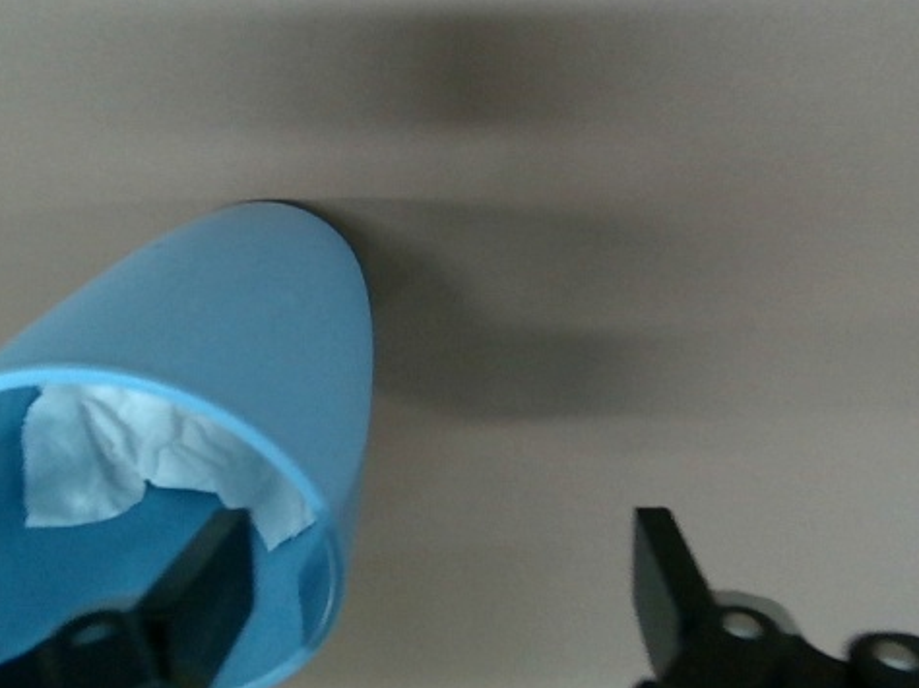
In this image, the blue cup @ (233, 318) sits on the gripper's left.
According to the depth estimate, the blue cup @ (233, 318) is 13.7 cm from the camera.
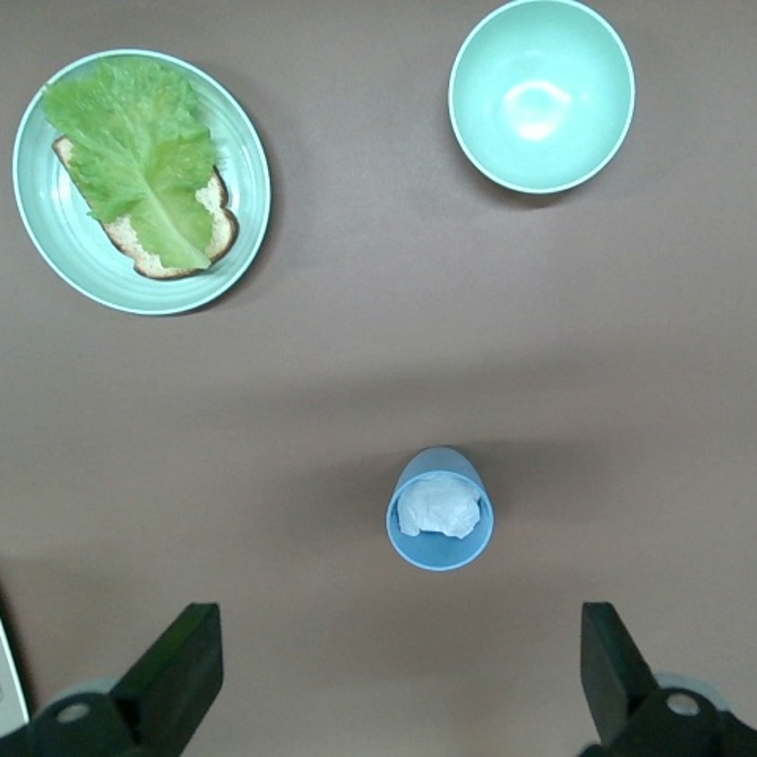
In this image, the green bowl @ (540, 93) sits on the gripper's right.
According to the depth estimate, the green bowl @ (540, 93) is 47.6 cm from the camera.
